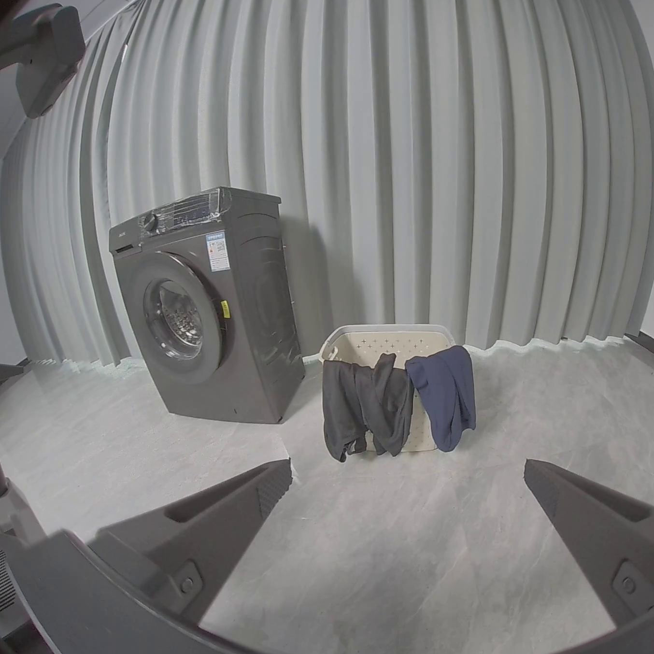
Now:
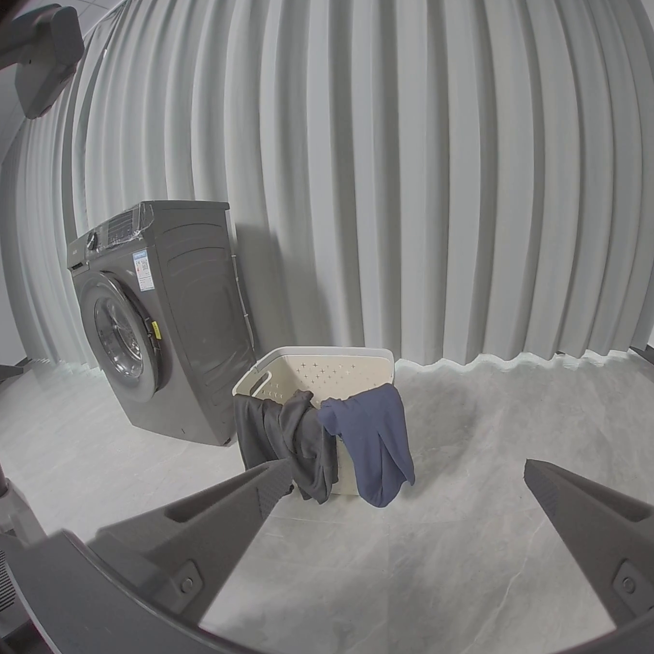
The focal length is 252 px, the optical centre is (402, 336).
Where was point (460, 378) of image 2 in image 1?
[482, 360]
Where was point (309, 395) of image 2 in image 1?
[393, 357]
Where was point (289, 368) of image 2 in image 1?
[350, 344]
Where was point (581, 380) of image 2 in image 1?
[584, 359]
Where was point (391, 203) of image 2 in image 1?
[425, 205]
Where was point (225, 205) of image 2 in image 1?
[278, 199]
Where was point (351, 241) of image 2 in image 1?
[389, 237]
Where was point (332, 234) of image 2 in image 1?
[373, 230]
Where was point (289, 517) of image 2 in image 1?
[356, 475]
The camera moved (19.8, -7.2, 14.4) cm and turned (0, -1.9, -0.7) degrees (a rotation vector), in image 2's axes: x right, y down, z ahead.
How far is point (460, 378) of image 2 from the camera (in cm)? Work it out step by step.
In image 1: (482, 360)
Lens distortion: small
Without the rotation = (482, 360) rotated by (0, 1.9, 0.7) degrees = (491, 361)
Shift in x = 491 - 460 = 31 px
Pixels from centre = 491 - 402 = 89 px
Depth = (focal length * move right - pixels from centre * move ahead) / shift = (252 * 19.8 - 89 * 14.4) / 31 = (4989.6 - 1281.6) / 31 = 3708 / 31 = 119.6 cm
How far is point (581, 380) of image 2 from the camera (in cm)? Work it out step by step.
In image 1: (584, 359)
Lens distortion: too large to triangulate
Depth: about 109.5 cm
